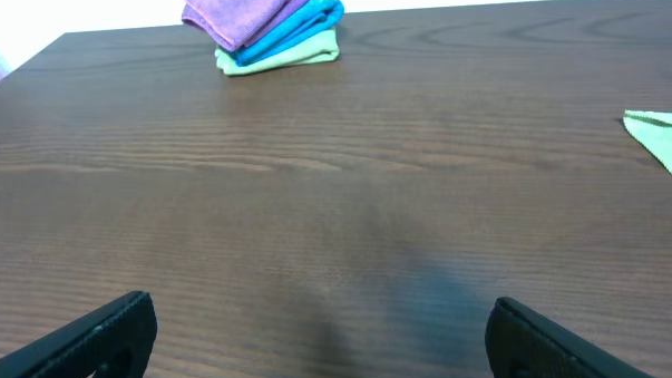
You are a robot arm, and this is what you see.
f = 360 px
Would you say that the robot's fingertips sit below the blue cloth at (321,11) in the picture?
Yes.
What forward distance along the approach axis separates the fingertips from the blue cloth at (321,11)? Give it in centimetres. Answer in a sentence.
Along the tool axis, the blue cloth at (321,11) sits beyond the tool tip by 42.0 centimetres.
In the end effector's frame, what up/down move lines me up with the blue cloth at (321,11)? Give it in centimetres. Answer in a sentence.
The gripper's vertical error to the blue cloth at (321,11), expressed in its own frame, is 6.8 centimetres up.
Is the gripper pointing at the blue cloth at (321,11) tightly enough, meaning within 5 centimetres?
no
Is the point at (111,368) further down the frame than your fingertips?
Yes.
